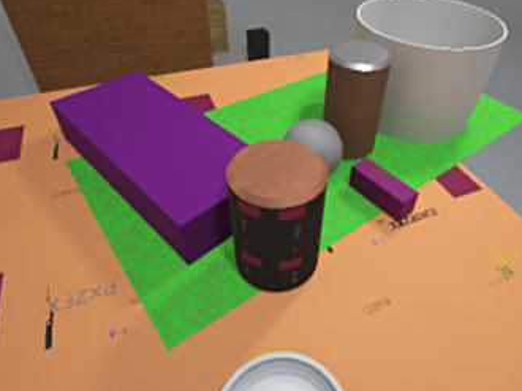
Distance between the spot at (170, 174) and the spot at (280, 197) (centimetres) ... 14.2
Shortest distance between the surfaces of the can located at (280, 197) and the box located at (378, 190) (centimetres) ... 8.4
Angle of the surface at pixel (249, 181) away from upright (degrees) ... 89
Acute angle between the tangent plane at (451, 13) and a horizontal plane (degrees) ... 90
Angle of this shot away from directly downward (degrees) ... 45
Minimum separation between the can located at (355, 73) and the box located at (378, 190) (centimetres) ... 2.6
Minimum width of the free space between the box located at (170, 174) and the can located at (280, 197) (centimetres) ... 1.1
